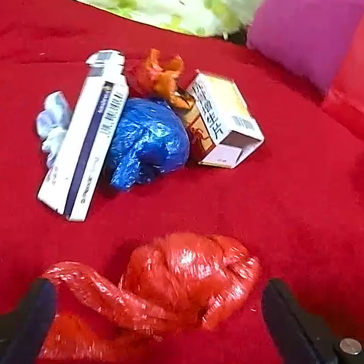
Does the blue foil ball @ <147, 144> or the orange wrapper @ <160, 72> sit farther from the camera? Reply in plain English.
The orange wrapper lies farther out.
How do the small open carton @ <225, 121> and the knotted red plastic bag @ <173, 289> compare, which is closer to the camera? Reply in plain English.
That's the knotted red plastic bag.
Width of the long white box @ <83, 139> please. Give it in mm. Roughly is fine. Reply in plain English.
Approximately 34 mm.
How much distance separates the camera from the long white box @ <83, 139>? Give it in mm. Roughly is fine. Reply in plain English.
It's roughly 212 mm from the lens.
